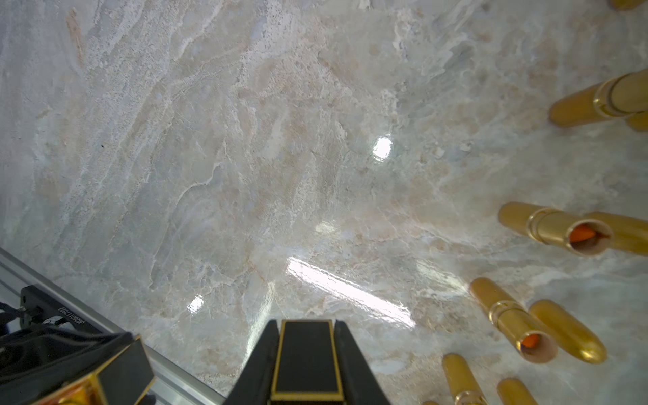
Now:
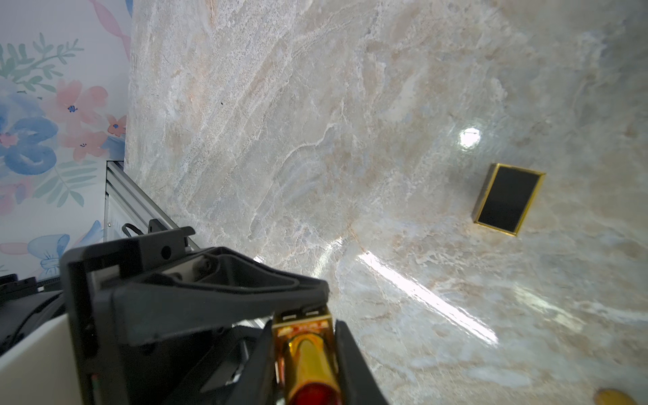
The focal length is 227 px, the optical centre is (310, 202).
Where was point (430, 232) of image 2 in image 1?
[313, 253]
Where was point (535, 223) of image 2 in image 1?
[382, 234]
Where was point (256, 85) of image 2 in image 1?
[138, 127]
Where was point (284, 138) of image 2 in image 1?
[174, 179]
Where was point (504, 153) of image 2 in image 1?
[353, 180]
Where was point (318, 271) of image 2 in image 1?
[225, 308]
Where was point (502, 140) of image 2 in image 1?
[350, 170]
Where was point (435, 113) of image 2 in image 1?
[301, 150]
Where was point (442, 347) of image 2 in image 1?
hidden
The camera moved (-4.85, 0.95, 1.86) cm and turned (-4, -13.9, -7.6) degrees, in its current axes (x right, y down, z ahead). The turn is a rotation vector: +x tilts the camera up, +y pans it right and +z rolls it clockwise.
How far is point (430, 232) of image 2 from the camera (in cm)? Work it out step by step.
Match in image 1: (313, 253)
Lens distortion: small
Without the rotation = (313, 253) rotated by (4, 13.9, 7.6) degrees = (363, 241)
Shift in x = 363 - 430 = -67 px
Pixels from centre = 363 - 310 = 53 px
Depth = (focal length * move right - pixels from centre * move ahead) / shift = (227 * (-4.85) - 53 * 1.86) / (-67) = (-1100.95 - 98.58) / (-67) = -1199.53 / (-67) = 17.9 cm
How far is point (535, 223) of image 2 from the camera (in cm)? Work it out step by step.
Match in image 1: (382, 234)
Lens distortion: small
Without the rotation = (382, 234) rotated by (4, 13.9, 7.6) degrees = (443, 235)
Shift in x = 443 - 535 = -92 px
Pixels from centre = 443 - 310 = 133 px
Depth = (focal length * move right - pixels from centre * move ahead) / shift = (227 * (-4.85) - 133 * 1.86) / (-92) = (-1100.95 - 247.38) / (-92) = -1348.33 / (-92) = 14.7 cm
